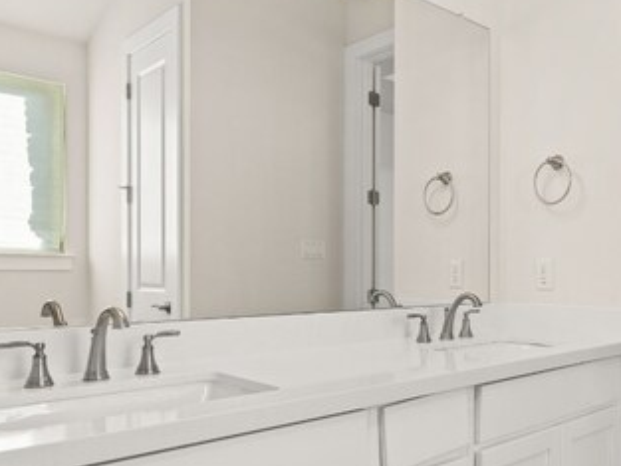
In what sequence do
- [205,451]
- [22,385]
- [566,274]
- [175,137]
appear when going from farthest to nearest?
1. [566,274]
2. [175,137]
3. [22,385]
4. [205,451]

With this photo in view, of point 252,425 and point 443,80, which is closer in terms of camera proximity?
point 252,425

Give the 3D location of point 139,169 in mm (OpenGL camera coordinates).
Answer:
(-391, 147, -1657)

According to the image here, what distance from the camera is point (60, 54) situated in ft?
5.20

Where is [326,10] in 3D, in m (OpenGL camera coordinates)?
(0.06, 0.67, -2.02)

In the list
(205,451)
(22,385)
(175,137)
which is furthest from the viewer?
(175,137)

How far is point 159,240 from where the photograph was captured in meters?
1.66

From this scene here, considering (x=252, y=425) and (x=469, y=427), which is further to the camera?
(x=469, y=427)

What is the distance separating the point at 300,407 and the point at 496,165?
1.51 metres

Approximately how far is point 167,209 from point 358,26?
2.82 ft

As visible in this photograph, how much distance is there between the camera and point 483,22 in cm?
235

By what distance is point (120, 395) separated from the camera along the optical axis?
138 centimetres

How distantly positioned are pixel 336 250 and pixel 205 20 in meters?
0.72

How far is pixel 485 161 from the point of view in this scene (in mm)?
2349

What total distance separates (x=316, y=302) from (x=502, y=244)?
31.8 inches

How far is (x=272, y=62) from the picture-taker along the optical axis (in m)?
1.91

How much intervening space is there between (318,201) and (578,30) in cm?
104

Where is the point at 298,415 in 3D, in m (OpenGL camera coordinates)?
(-0.02, -0.32, -1.14)

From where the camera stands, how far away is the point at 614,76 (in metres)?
1.95

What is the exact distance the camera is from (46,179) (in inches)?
60.7

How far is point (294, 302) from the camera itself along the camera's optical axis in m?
1.88

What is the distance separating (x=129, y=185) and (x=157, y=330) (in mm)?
346

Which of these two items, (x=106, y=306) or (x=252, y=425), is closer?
(x=252, y=425)
